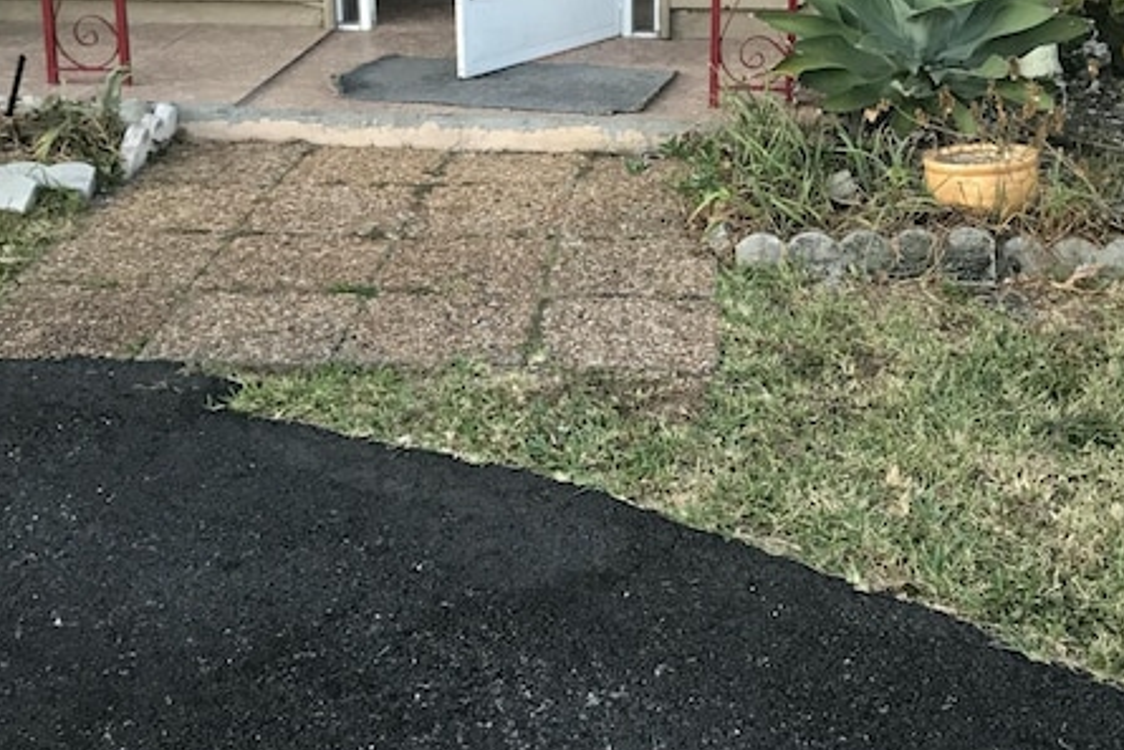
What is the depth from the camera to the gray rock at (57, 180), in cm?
459.8
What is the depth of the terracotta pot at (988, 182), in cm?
430.9
